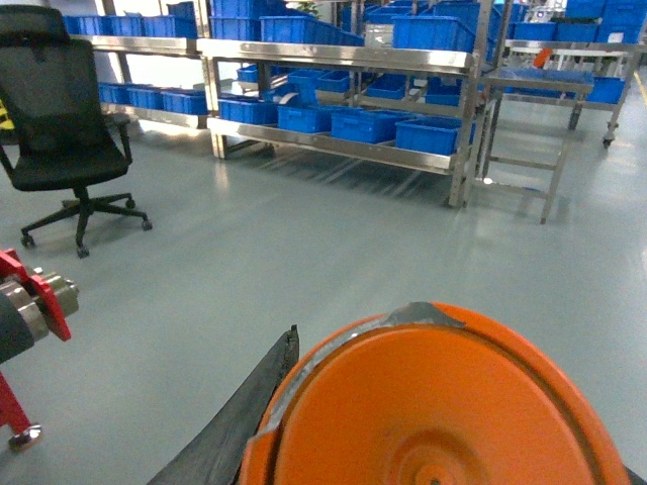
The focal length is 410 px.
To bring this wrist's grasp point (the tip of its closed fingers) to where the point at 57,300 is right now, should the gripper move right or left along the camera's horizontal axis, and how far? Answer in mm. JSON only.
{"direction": "left", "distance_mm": 368}

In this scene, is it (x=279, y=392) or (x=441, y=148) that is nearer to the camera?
(x=279, y=392)

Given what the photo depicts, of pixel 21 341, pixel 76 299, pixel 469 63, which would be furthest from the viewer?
pixel 469 63

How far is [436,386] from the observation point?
0.082 metres

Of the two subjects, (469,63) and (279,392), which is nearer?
(279,392)

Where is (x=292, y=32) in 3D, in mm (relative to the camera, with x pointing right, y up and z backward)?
(-229, 1343, -2470)

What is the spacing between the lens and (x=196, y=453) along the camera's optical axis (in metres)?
0.061

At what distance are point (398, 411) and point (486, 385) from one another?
19 mm

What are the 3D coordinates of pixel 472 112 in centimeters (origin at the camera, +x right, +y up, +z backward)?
(80.8, 79.1, -229.2)

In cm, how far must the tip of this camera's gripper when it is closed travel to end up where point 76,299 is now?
61.3

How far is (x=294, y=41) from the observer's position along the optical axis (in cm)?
248.7

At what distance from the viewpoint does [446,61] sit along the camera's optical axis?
2.104 meters

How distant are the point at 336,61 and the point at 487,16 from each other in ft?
2.764

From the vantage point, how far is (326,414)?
0.080 m

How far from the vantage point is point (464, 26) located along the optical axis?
84.47 inches

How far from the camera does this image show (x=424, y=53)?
214.0 centimetres

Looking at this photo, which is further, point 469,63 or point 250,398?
point 469,63

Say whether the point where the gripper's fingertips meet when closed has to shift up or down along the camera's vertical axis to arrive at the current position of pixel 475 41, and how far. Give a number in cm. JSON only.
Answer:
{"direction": "up", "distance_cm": 113.3}

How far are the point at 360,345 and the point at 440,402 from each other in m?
0.019

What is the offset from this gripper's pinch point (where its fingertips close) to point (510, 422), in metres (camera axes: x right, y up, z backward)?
(0.025, -0.010, 0.024)

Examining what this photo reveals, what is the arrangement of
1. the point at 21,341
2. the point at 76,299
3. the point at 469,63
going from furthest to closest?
the point at 469,63 → the point at 76,299 → the point at 21,341

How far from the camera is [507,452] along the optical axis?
3.08 inches

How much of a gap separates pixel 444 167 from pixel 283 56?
4.035 feet

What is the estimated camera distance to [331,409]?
0.080m

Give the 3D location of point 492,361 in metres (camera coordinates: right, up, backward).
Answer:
(0.033, -0.023, -0.083)

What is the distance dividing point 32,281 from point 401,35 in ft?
7.185

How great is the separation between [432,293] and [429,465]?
179.8cm
